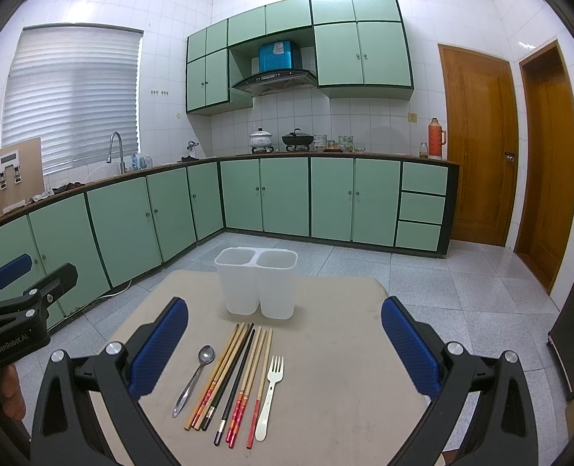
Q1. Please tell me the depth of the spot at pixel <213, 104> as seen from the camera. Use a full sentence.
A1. The range from the camera to the spot at pixel <213, 104> is 2085 millimetres.

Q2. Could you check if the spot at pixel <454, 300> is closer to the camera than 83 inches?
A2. Yes.

